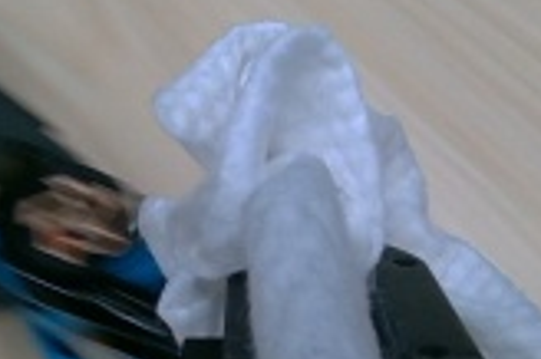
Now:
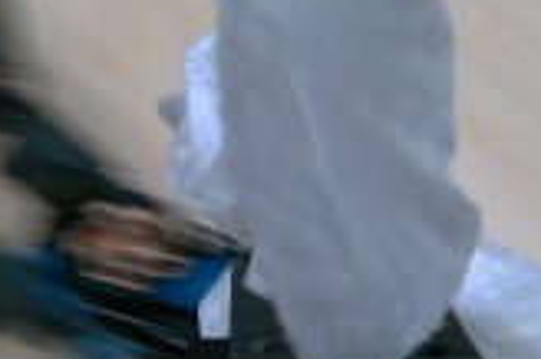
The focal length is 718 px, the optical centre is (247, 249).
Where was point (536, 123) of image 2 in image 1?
[513, 123]
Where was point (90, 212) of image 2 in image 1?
moved
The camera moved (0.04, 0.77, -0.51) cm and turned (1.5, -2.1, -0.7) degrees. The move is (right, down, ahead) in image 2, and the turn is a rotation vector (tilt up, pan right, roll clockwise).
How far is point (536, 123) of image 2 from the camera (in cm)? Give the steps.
Match in image 1: (513, 123)
Lens distortion: small
Corrected for the turn = (513, 123) rotated by (-1.5, 2.1, 0.7) degrees = (544, 144)
Parallax in y = 144 − 123 = 21 px
Pixels from centre = 144 − 249 = -105 px
Depth = (focal length × move down − pixels from centre × move ahead) ÷ parallax = (718 × 0.77 − (-105) × (-0.51)) ÷ 21 = (552.86 − 53.55) ÷ 21 = 499.31 ÷ 21 = 23.8 cm
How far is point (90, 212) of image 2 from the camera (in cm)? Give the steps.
Match in image 1: it moved, so can't triangulate
Depth ≈ 13.5 cm
